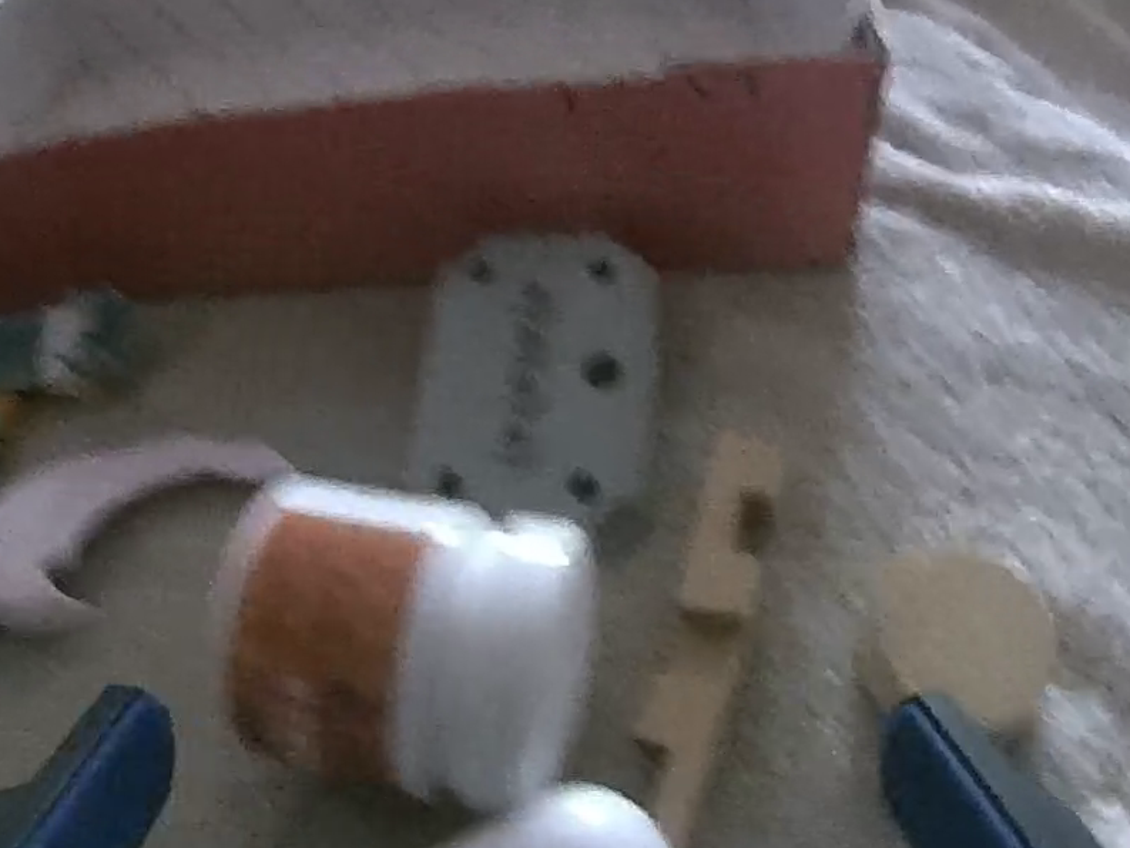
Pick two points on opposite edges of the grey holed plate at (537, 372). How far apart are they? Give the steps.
Physical size: about 4.5 cm
Edge pixels: (419, 363), (659, 389)
Size in pixels = sqrt((659 - 419)^2 + (389 - 363)^2) = 241 px
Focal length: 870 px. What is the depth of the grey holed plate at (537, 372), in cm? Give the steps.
Depth = focal length * physical size / size in pixels = 870 * 4.5 / 241 = 16.2 cm
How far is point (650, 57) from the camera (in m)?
0.255
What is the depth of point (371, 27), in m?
0.297
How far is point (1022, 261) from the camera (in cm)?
18.3
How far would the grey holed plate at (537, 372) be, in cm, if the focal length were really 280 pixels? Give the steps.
Depth = focal length * physical size / size in pixels = 280 * 4.5 / 241 = 5.2 cm
